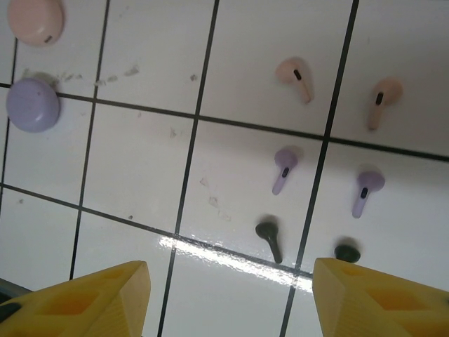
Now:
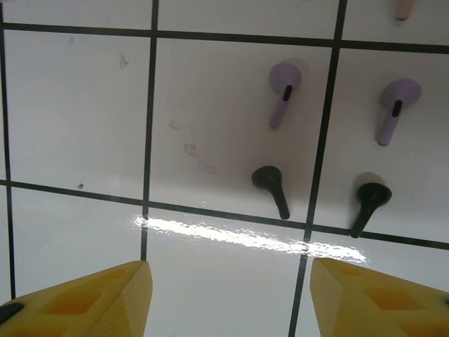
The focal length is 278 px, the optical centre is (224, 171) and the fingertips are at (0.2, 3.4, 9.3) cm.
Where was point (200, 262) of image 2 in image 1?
[211, 286]
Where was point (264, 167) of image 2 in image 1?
[265, 223]
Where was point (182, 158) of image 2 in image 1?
[206, 206]
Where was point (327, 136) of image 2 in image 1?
[314, 206]
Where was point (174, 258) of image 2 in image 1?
[192, 280]
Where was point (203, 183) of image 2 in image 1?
[220, 227]
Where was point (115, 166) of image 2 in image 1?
[157, 206]
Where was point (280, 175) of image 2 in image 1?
[276, 230]
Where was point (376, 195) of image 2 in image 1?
[348, 254]
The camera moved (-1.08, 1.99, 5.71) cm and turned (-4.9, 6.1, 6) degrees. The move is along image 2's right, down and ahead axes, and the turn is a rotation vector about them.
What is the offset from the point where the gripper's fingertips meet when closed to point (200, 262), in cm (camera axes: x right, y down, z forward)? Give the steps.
Same point in image 1: (211, 286)
Lens distortion: small
Without the rotation = (211, 286) rotated by (4.9, -6.1, -6) degrees = (193, 262)
Shift in x = 193 − 200 = -7 px, too small to triangulate
Depth ≈ 17.4 cm
Right of the camera = (x − centre x) × depth / focal length = (200 − 224) × 17.4 / 278 = -1.5 cm
Down from the camera = (y − centre y) × depth / focal length = (262 − 171) × 17.4 / 278 = 5.7 cm
Offset = (right, down, depth) − fingertips = (-1.5, 5.7, 17.4) − (0.2, 3.4, 9.3) = (-1.7, 2.3, 8.1) cm
Is that point where the fingertips would close? no
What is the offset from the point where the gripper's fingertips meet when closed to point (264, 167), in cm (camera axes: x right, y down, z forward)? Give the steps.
Same point in image 1: (265, 223)
Lens distortion: small
Without the rotation = (265, 223) rotated by (4.9, -6.1, -6) degrees = (239, 195)
Shift in y = 195 − 167 = 28 px
Pixels from centre = 195 − 171 = 24 px
Depth = (focal length × move down − pixels from centre × move ahead) / shift = (278 × 1.99 − 24 × 5.71) / 28 = (553.22 − 137.04) / 28 = 416.18 / 28 = 14.9 cm
Right of the camera = (x − centre x) × depth / focal length = (264 − 224) × 14.9 / 278 = 2.1 cm
Down from the camera = (y − centre y) × depth / focal length = (167 − 171) × 14.9 / 278 = -0.2 cm
Offset = (right, down, depth) − fingertips = (2.1, -0.2, 14.9) − (0.2, 3.4, 9.3) = (1.9, -3.6, 5.6) cm
Is that point where the fingertips would close? no
